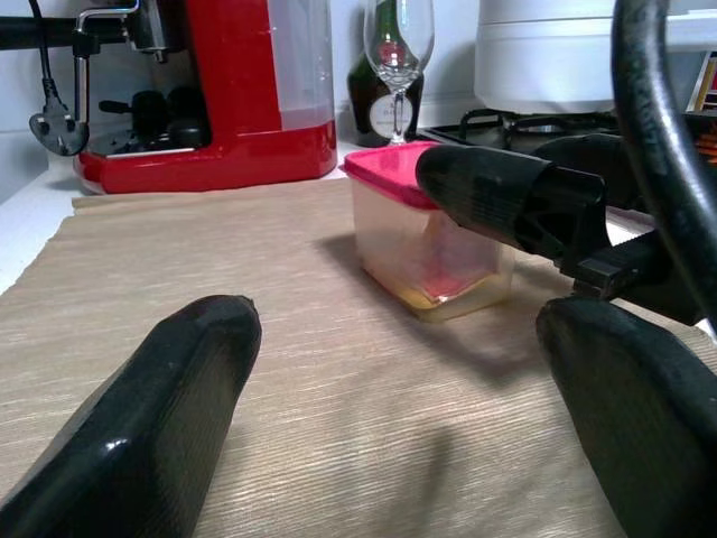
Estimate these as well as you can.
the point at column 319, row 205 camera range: 39.6cm
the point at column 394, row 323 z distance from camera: 22.0cm
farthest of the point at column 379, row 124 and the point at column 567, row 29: The point at column 379, row 124
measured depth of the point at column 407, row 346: 20.2cm
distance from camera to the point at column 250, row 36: 40.3cm
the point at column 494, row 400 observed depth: 17.2cm
